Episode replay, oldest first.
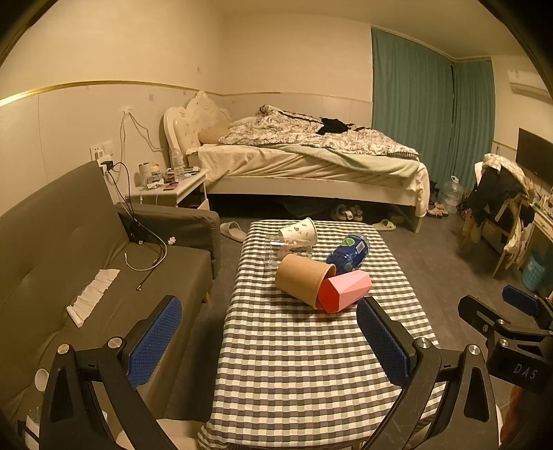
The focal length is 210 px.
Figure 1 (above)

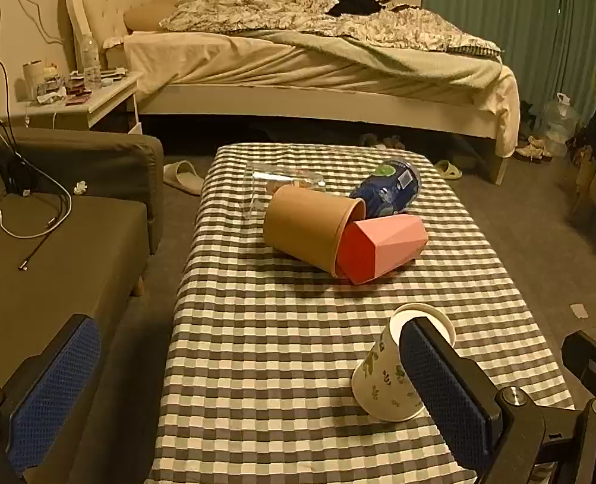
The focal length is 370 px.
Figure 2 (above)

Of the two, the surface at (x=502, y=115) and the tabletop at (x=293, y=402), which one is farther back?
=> surface at (x=502, y=115)
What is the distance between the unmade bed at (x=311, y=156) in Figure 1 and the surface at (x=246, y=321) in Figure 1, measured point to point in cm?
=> 130.8
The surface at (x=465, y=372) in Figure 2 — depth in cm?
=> 8.3
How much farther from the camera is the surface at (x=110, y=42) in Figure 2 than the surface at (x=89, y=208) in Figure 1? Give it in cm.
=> 59.5
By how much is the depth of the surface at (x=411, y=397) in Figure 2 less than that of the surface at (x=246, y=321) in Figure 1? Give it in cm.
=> 10.2
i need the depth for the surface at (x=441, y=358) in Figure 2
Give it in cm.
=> 9.2
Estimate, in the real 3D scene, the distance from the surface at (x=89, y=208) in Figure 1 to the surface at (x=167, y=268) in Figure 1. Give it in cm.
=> 46.2
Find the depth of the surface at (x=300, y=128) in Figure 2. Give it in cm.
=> 177.9
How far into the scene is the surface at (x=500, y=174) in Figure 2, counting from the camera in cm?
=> 170.6
